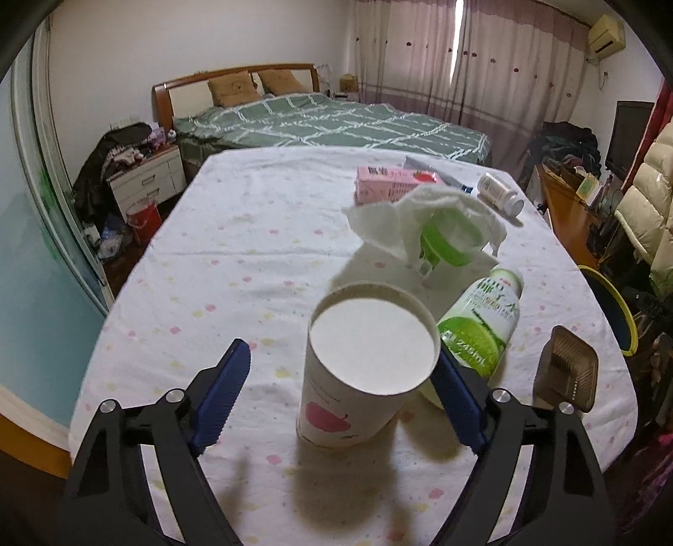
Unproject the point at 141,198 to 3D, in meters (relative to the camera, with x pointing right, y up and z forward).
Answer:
(-1.343, 0.549, 1.374)

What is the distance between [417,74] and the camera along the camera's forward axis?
2.242m

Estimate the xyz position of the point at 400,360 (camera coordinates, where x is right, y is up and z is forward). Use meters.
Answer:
(0.025, -0.031, 0.092)

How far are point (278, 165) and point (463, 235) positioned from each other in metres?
0.332

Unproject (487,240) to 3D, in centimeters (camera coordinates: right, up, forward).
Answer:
(13.5, 3.2, 19.8)

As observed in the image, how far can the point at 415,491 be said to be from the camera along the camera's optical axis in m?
0.111

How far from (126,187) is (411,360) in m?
1.924

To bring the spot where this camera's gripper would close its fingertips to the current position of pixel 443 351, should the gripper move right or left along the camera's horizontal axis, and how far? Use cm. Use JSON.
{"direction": "right", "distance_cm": 4.5}

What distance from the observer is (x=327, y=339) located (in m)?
0.098

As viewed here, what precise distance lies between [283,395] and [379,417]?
8.3 cm

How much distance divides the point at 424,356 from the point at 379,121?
1.856 meters

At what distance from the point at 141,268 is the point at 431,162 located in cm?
49.5

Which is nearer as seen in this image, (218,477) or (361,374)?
(361,374)

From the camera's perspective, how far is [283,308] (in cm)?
20.9

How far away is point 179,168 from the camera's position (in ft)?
5.029

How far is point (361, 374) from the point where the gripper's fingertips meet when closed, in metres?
0.045

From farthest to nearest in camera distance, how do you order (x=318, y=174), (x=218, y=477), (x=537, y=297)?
(x=318, y=174), (x=537, y=297), (x=218, y=477)

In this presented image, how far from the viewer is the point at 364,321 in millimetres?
106

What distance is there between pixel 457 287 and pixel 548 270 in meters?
0.171

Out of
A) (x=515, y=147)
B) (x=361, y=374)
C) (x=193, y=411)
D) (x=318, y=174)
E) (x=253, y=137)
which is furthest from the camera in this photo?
(x=515, y=147)

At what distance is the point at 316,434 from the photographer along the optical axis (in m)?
0.118

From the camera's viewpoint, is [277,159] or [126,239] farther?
[126,239]

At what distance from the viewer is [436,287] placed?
0.234 metres

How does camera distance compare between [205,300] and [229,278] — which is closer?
[205,300]

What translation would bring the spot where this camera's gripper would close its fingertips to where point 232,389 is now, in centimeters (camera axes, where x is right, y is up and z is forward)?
(-3.9, -0.8, -4.3)

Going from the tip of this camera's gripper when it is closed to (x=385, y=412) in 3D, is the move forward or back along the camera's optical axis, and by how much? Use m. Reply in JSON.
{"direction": "back", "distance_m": 0.037}

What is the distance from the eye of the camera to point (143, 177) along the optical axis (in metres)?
1.318
